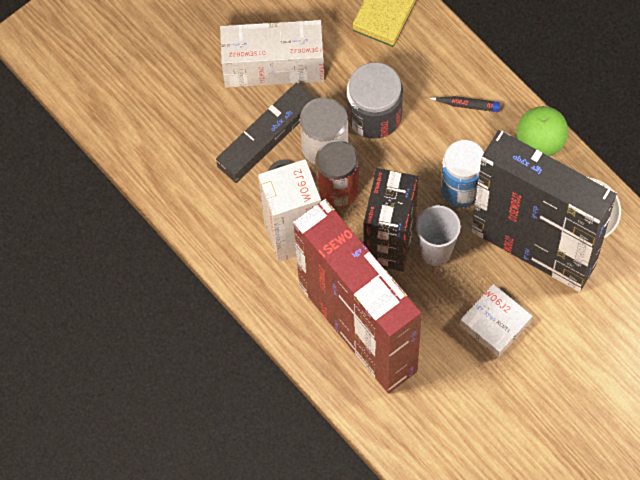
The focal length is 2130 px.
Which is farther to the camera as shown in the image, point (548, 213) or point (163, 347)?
point (163, 347)

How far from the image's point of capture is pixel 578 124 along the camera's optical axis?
4.39 m

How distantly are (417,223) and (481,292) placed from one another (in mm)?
166

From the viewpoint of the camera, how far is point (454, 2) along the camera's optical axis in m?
4.49

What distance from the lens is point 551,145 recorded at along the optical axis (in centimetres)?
331.7

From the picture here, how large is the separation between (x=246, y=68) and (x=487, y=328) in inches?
22.18

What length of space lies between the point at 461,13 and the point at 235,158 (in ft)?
4.17

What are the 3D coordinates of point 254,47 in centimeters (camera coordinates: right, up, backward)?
(-10.3, 30.3, -335.2)

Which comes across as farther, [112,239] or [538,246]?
[112,239]

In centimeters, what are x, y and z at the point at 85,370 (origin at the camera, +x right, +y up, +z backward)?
(-46.4, -25.8, -422.0)

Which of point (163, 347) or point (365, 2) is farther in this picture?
point (163, 347)

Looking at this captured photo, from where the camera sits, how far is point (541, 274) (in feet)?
10.83

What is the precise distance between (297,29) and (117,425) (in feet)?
3.71

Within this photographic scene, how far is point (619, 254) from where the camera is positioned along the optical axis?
3.31m

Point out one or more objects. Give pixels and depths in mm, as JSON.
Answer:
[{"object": "box", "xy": [541, 210], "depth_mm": 3094}]

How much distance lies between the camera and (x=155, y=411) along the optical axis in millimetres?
4187

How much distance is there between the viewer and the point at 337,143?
325.5cm

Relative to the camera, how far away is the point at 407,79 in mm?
3426
